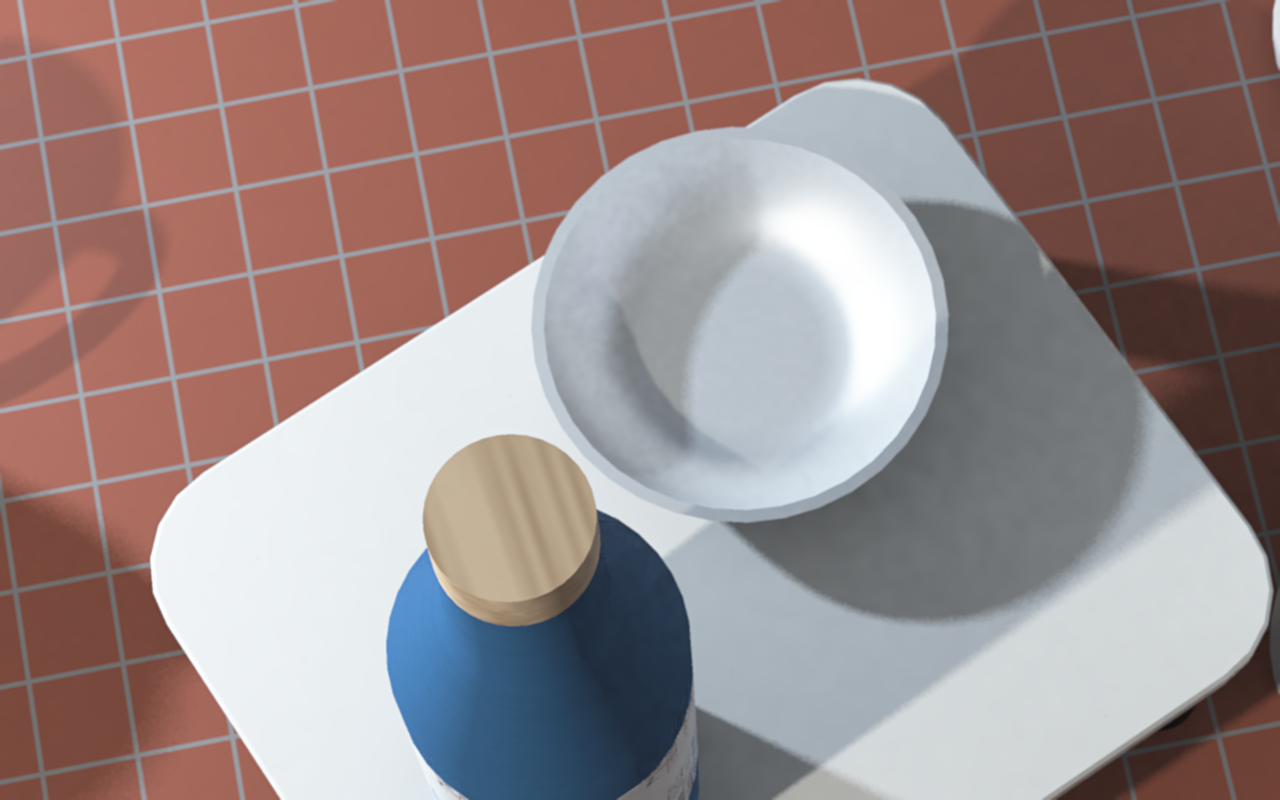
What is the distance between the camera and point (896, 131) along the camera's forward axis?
89.4cm

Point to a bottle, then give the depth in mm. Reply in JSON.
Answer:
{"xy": [540, 639], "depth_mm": 651}

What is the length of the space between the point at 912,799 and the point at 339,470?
15.7cm

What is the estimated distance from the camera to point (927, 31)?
39.19 inches

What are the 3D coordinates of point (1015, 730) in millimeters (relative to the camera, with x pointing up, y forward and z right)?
(-77, 848, 87)

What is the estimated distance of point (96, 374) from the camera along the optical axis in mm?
972

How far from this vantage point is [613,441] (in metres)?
0.857

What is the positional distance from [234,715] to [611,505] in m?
0.102

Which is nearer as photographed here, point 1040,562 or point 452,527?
point 452,527

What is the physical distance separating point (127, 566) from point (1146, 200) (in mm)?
288

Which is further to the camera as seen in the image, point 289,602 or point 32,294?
point 32,294

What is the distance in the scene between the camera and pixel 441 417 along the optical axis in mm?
875

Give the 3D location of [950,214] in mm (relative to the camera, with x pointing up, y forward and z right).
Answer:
(45, 887, 75)

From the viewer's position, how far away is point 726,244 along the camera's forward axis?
0.881 metres

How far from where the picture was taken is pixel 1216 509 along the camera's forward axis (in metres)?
0.863

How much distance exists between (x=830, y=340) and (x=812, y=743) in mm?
98

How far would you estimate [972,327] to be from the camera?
34.57 inches
